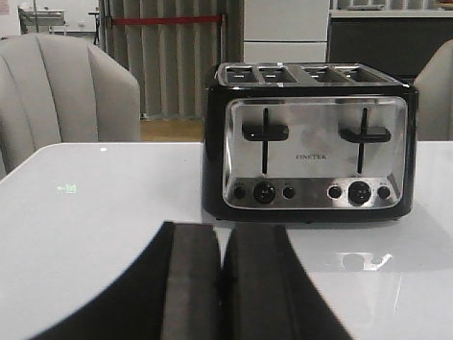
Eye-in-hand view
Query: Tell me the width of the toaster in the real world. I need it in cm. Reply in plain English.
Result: Around 25.4 cm across.
